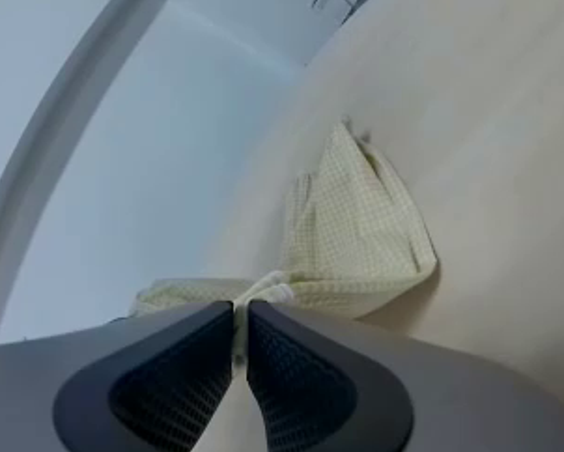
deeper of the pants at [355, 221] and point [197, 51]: point [197, 51]
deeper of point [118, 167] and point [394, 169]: point [118, 167]
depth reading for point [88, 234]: 978 mm
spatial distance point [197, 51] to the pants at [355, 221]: 1179 mm
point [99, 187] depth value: 972 mm
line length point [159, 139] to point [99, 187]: 315 mm
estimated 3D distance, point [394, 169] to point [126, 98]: 1106 mm
